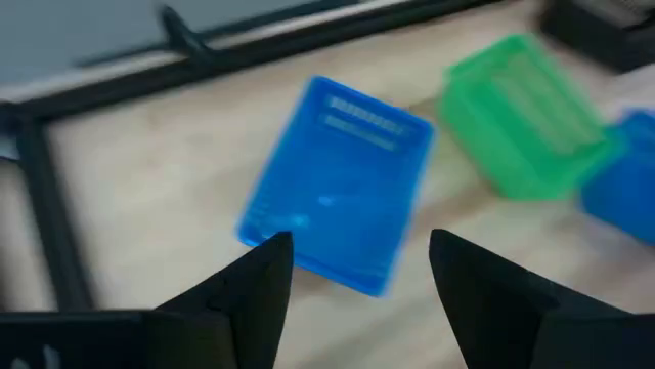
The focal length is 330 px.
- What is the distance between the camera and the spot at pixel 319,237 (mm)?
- The camera is 294 mm from the spot at pixel 319,237.
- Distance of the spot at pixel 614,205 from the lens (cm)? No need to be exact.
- It's 32 cm away.
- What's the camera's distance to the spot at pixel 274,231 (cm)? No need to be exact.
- It's 29 cm away.
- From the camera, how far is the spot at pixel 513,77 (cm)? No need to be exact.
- Roughly 36 cm.
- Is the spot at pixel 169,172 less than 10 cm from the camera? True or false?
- False
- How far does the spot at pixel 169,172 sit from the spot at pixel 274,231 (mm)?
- They're about 107 mm apart.
